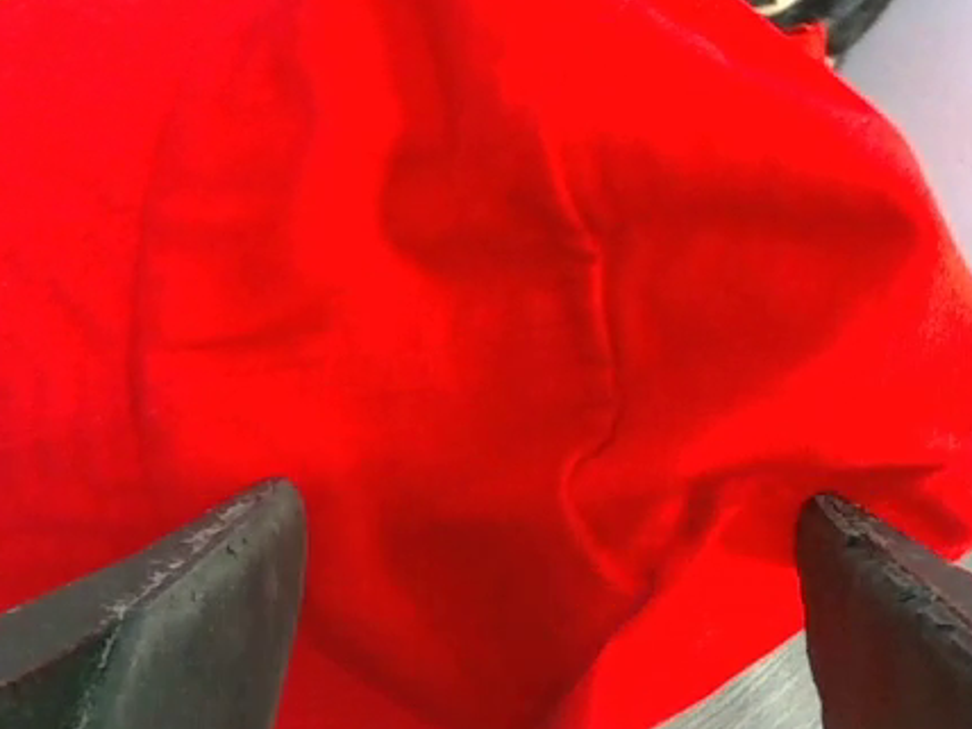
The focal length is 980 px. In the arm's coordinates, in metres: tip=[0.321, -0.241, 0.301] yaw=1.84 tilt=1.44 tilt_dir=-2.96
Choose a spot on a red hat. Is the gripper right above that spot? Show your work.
Red hat: at (430, 228)
Where the gripper would land: (544, 509)
Error right in the picture ≈ -0.028 m
Error up in the picture ≈ 0.035 m
Picture right, in the arm's axes = (cos(yaw), sin(yaw)) = (cos(1.84), sin(1.84)) = (-0.266, 0.964)
Picture up, in the arm's axes = (-sin(yaw), cos(yaw)) = (-0.964, -0.266)
Move = error right × picture right + error up × picture up = -0.028 × (-0.266, 0.964) + 0.035 × (-0.964, -0.266) = (-0.026, -0.036) m
Goal = tip + move = (0.321, -0.241) + (-0.026, -0.036) = (0.295, -0.277) m
Distance to move = √((-0.026)² + (-0.036)²) = 0.044 m
Lined up (within 0.02 m)? 0.044 ≥ 0.02, so no
